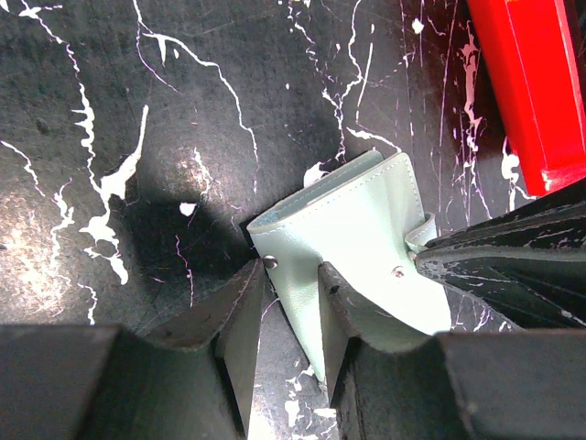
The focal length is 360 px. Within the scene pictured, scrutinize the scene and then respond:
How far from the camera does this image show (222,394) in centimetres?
6.7

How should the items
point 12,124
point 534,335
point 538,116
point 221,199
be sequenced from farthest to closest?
point 538,116, point 221,199, point 12,124, point 534,335

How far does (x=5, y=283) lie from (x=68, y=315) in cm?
2.2

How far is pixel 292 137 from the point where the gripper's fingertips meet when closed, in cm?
5.6

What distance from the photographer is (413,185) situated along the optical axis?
16.4cm

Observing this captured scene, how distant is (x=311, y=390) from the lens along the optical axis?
0.18 meters

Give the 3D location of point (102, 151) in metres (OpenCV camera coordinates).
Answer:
(-0.066, -0.025, 0.122)

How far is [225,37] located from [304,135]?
0.158 ft

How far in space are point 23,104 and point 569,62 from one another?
0.682ft

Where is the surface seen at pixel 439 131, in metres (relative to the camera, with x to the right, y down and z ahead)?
(0.075, -0.047, 0.184)

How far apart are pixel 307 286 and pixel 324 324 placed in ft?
0.13

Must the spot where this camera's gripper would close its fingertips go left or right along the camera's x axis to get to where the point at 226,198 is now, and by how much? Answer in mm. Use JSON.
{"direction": "left", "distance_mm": 25}

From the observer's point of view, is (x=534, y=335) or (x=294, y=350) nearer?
(x=534, y=335)

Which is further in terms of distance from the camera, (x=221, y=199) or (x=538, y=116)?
(x=538, y=116)

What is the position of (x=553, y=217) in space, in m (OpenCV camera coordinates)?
(0.079, -0.002, 0.108)

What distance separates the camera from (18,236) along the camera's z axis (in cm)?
11.5

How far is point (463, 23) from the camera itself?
0.18 m

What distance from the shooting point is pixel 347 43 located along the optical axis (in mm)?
154

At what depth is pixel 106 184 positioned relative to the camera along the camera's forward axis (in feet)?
0.41

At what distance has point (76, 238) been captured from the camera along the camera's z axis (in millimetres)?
123

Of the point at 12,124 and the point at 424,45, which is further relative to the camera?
the point at 424,45

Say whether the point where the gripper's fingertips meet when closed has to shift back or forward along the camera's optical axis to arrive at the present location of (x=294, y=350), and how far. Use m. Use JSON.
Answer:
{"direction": "forward", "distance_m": 0.018}

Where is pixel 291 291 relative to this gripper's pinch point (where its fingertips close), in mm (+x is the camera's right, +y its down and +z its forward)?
(1, 10, 2)

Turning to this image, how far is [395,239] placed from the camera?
0.16 meters

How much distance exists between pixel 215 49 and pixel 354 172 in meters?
0.07

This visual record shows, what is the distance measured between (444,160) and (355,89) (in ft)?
0.21

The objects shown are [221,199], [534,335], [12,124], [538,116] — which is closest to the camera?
[534,335]
